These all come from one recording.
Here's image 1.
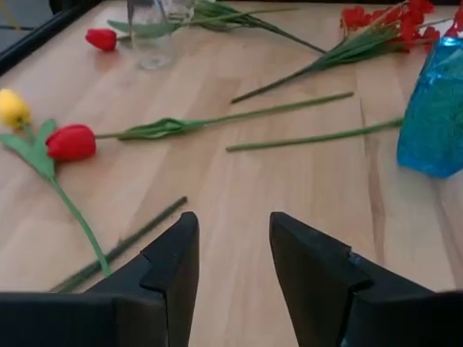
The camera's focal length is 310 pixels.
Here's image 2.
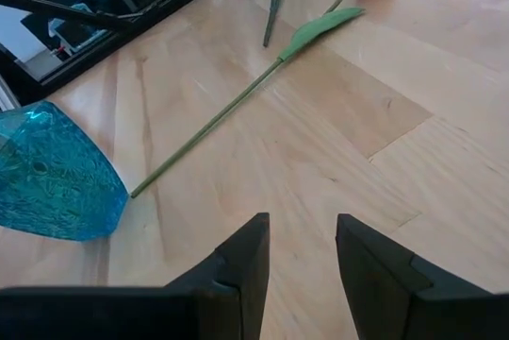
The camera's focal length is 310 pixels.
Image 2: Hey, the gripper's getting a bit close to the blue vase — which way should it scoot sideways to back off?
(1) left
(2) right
2
